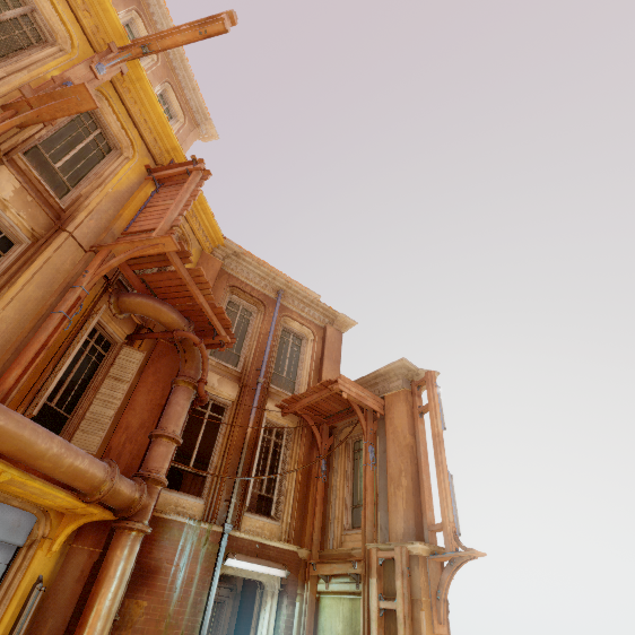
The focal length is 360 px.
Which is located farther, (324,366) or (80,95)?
(324,366)

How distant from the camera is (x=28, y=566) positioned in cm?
580

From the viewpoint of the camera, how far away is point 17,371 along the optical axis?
5485 millimetres

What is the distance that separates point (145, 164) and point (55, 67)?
8.69ft

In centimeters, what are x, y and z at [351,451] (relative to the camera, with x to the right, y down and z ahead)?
(105, 420, 1117)

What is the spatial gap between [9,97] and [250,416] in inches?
331

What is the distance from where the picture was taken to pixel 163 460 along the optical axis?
760cm

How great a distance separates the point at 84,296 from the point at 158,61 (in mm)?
12199

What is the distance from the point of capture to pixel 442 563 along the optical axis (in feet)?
24.5

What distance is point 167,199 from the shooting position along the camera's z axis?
901 centimetres

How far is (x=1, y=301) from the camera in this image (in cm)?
584

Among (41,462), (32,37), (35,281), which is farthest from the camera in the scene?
(32,37)

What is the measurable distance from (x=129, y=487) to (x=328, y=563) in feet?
17.0

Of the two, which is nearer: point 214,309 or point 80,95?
point 80,95

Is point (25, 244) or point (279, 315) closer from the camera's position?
point (25, 244)

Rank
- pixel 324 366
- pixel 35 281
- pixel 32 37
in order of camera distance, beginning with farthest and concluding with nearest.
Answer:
pixel 324 366 > pixel 32 37 > pixel 35 281

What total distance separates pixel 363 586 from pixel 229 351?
23.8ft

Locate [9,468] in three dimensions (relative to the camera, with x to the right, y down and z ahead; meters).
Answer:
(-4.36, 2.14, 4.95)

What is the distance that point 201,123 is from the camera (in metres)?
16.7

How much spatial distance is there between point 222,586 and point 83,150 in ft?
38.6

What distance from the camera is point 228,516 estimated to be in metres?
8.41

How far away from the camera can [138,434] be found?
26.5 feet

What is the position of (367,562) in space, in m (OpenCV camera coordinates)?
(1.10, 5.41, 7.82)
